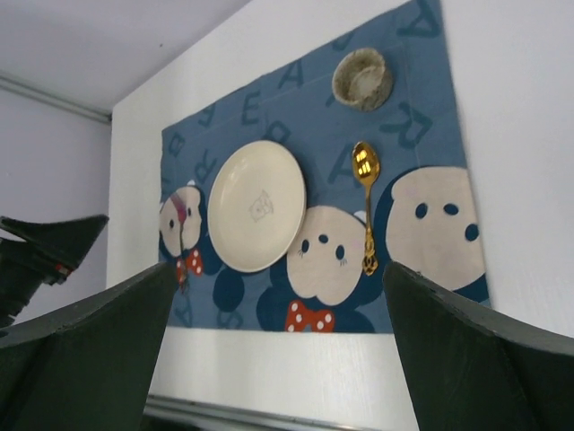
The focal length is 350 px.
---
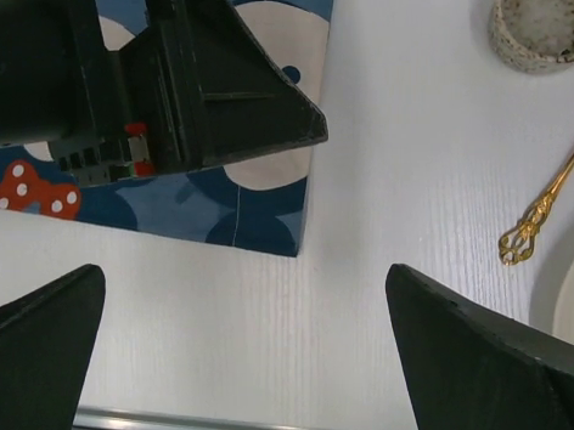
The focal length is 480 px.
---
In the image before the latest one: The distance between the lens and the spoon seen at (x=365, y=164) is 17.3 inches.
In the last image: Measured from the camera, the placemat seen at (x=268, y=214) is 13.7 inches away.
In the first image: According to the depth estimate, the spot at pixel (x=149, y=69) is 32.6 inches from the camera.
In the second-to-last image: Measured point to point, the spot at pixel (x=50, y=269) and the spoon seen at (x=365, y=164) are 16.5 inches apart.
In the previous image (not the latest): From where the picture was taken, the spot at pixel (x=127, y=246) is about 31.4 inches away.
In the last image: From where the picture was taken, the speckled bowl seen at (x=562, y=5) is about 12.3 inches away.
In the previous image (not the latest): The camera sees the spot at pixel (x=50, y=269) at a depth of 17.3 inches.
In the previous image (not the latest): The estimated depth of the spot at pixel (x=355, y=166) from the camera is 17.7 inches.
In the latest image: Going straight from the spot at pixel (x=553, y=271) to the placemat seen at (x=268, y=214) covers 7.6 inches.
